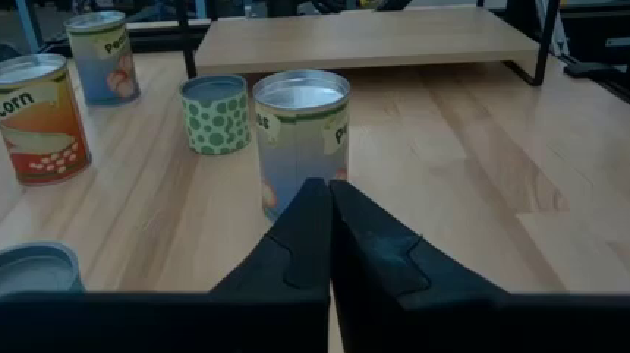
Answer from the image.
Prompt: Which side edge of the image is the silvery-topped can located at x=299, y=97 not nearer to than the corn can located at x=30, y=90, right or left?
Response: left

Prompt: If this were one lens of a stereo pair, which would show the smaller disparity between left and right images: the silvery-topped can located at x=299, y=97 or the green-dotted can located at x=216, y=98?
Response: the green-dotted can

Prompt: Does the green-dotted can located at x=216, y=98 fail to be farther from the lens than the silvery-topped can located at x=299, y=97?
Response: no

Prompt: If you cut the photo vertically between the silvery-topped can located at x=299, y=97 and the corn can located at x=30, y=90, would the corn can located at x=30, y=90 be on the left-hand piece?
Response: yes

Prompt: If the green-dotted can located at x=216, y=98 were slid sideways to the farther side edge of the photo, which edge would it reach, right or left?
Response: right

